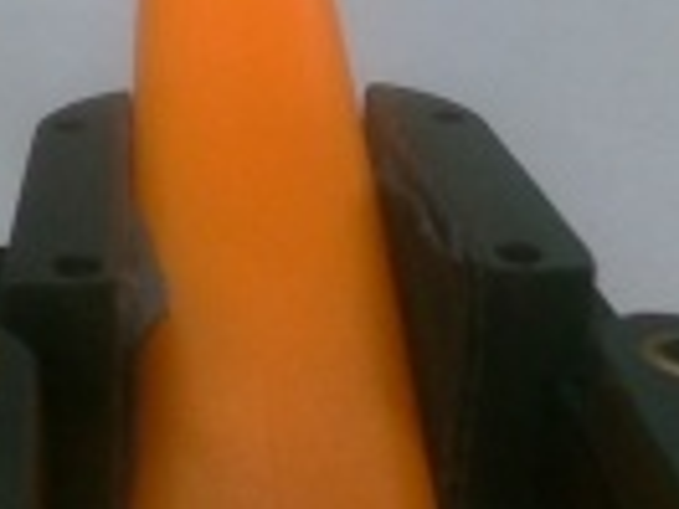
Quick sanity check: the orange plastic brush handle @ <244, 275> more than 70mm out from the camera? Return a boolean. True
How far from the camera would you say point <470, 321> is? Report lengths in millimeters. Just the number. 78
From the camera, how far is point <573, 408>? Report lengths in millimeters. Just the number. 77
